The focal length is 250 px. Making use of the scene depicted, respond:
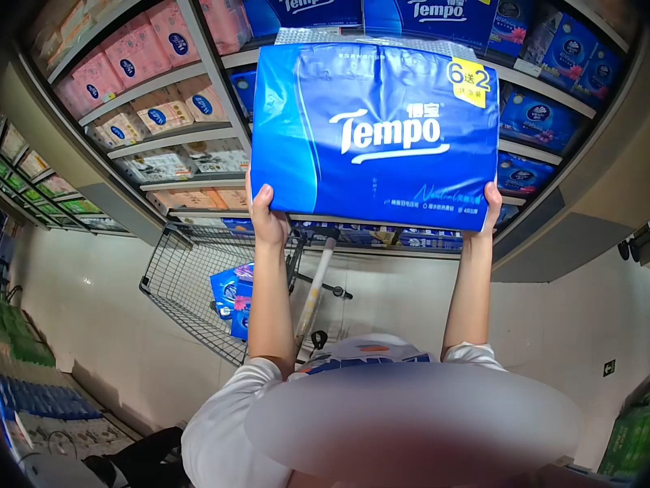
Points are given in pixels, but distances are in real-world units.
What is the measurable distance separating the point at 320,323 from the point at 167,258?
3.162ft

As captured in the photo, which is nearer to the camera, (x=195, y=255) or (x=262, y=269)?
(x=262, y=269)

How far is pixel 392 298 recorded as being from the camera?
1448mm

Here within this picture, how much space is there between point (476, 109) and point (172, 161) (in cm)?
119.9

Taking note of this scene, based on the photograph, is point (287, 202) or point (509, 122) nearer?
point (287, 202)

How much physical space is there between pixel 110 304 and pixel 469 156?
2.346 meters

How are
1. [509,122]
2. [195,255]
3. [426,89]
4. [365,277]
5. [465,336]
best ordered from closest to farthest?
[426,89], [465,336], [509,122], [195,255], [365,277]

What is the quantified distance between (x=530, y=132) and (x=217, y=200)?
1453mm

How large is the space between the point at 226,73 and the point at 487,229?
0.713 metres

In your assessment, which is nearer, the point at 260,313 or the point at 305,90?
the point at 305,90

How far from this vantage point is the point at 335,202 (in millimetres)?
311

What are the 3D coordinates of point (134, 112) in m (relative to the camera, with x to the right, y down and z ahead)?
(-0.782, -0.531, 0.692)

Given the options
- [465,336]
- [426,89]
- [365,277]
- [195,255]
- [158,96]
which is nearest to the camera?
[426,89]

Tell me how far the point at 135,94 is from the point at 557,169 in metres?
1.628

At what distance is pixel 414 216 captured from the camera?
11.99 inches

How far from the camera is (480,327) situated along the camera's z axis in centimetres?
36.8

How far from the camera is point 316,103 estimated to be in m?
0.271

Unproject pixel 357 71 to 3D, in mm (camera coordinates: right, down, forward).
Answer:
(38, -211, 251)

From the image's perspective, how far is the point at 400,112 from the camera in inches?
10.16

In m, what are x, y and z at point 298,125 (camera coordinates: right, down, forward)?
(-0.033, -0.144, 0.279)

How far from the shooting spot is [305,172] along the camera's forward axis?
0.299 metres

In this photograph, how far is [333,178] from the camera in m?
0.297

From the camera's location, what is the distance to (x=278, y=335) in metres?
0.410
